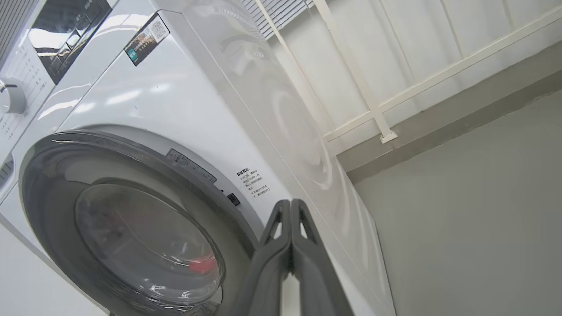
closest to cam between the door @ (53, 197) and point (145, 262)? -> the door @ (53, 197)
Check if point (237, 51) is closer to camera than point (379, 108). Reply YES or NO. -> YES
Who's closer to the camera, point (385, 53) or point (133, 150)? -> point (133, 150)
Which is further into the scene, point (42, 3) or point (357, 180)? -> point (357, 180)
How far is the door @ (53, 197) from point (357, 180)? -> 0.986 m
